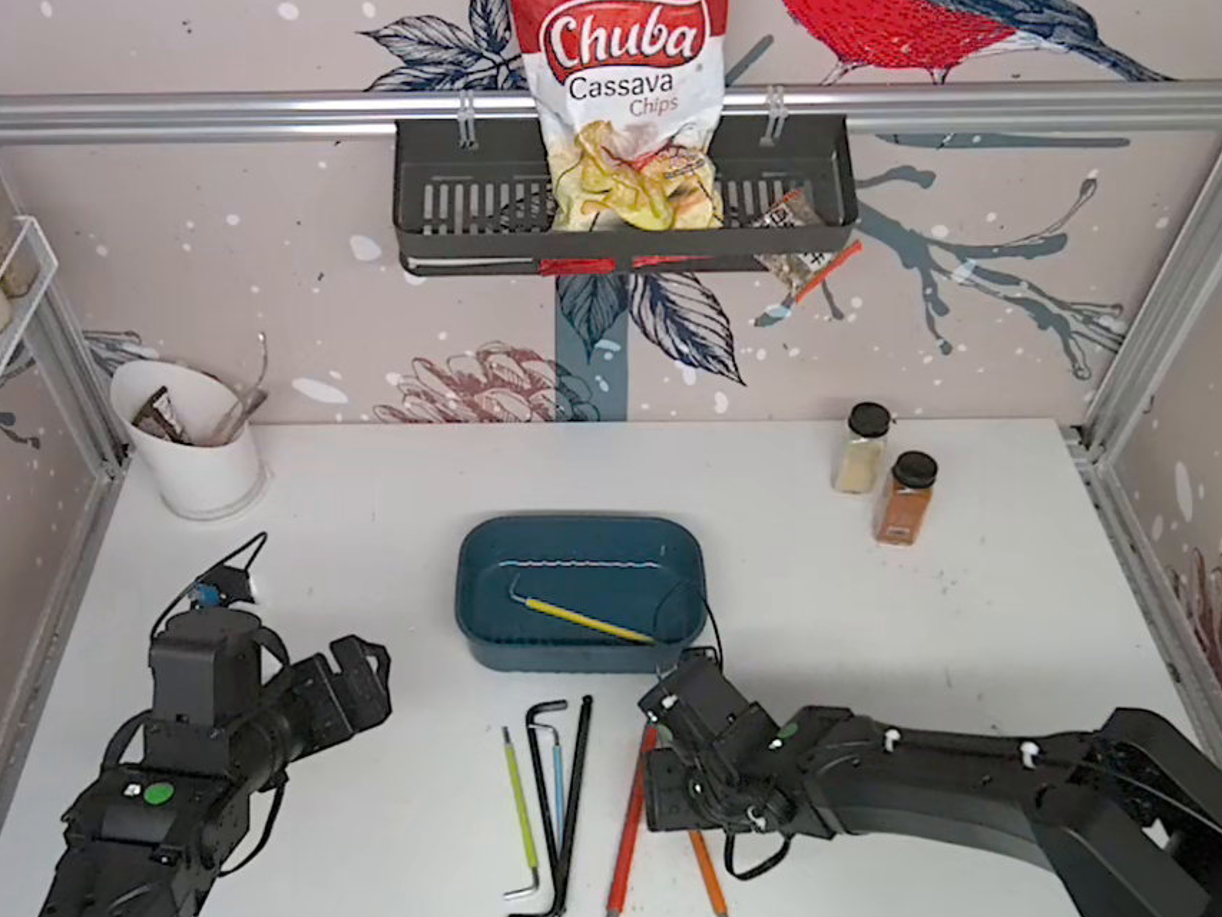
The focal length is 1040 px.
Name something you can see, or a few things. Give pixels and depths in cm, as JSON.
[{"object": "long black hex key", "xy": [586, 705], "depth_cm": 100.2}, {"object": "yellow sleeved hex key", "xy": [510, 579], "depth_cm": 109.2}, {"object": "brown spice jar", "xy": [901, 520], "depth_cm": 110.1}, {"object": "white utensil holder cup", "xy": [204, 462], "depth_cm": 112.2}, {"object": "teal plastic storage box", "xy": [555, 593], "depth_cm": 111.2}, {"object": "pale spice jar", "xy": [860, 469], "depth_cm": 115.9}]
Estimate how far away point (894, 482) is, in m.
1.080
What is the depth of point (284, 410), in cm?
125.3
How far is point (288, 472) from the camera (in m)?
1.215
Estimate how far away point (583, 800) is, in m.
0.948
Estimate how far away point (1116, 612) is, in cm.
108.6
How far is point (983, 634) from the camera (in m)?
1.071
